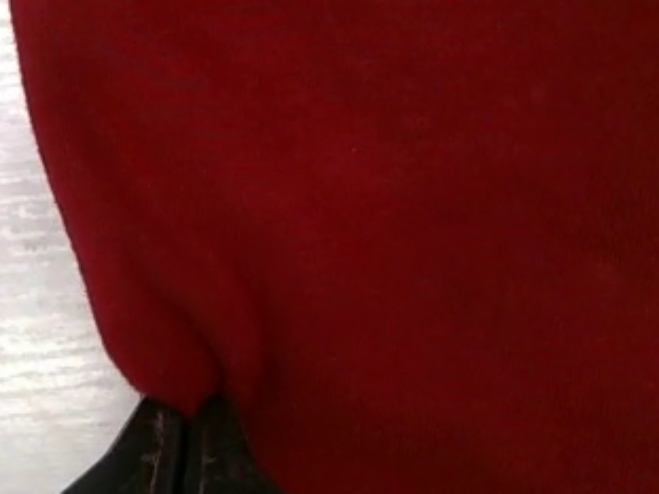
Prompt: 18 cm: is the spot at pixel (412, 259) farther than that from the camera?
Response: no

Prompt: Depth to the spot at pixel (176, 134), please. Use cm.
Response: 13.2

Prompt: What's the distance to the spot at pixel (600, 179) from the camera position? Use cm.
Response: 13.8

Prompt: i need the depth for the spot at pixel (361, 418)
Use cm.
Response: 14.3

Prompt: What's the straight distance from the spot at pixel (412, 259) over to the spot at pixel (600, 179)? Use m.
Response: 0.032

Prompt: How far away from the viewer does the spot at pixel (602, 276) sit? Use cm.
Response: 14.2

